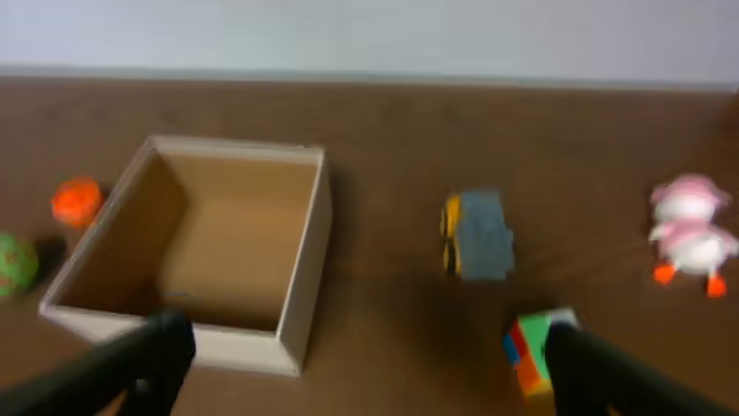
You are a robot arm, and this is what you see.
Prompt: Which vertical way does the arm shift, in its camera's picture, to aim straight at the coloured cube near (534, 349)?
Response: Down

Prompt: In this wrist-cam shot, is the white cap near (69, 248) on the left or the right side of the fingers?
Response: I don't see a white cap.

